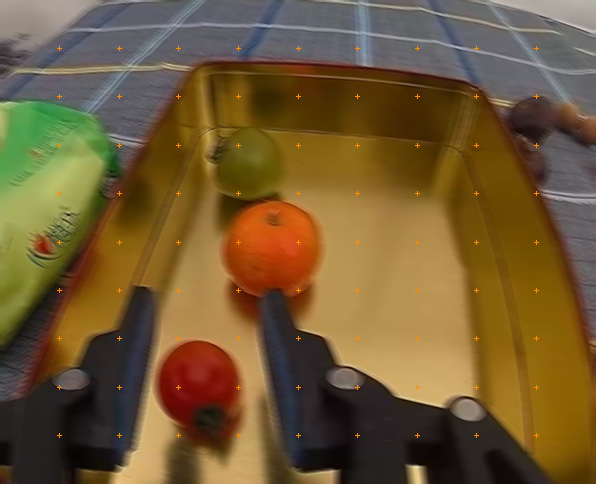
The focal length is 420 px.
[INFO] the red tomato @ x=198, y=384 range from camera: 123 mm
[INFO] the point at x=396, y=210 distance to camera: 221 mm
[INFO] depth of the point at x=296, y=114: 251 mm
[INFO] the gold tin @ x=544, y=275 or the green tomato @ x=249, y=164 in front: the gold tin
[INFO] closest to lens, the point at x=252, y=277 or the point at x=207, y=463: the point at x=207, y=463
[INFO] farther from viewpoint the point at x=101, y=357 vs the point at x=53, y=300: the point at x=53, y=300
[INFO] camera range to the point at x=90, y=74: 320 mm
